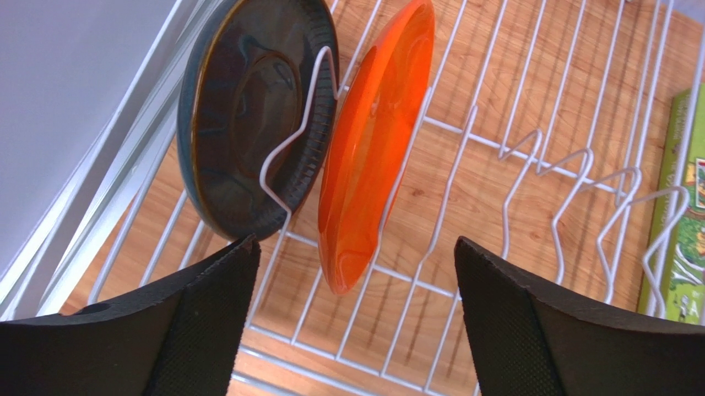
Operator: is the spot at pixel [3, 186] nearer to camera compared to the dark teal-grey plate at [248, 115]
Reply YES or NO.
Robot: NO.
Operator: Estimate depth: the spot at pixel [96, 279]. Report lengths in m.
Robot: 0.234
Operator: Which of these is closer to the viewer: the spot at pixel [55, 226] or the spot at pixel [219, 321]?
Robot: spot at pixel [219, 321]
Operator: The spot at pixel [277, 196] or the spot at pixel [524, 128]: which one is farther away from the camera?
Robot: spot at pixel [524, 128]
